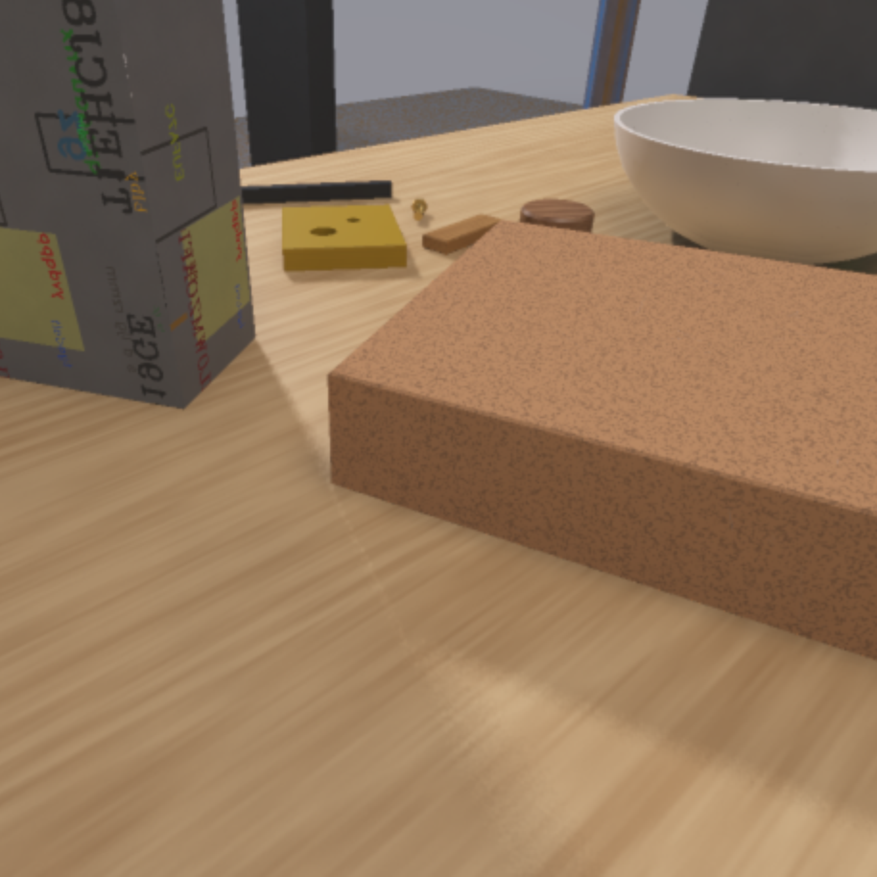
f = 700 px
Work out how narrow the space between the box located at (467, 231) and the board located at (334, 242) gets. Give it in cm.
1.3
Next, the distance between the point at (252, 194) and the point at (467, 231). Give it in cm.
15.4
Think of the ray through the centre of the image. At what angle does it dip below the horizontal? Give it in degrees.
35
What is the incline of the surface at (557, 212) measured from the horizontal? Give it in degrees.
2
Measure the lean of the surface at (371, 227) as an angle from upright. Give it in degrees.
90
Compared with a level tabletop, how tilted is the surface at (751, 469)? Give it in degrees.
1
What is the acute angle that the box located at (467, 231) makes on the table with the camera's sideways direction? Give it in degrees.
51
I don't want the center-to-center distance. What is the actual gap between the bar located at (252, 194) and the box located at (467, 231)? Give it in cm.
7.9
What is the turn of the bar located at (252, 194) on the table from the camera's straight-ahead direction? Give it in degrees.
74
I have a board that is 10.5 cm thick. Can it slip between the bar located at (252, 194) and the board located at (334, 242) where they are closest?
nope
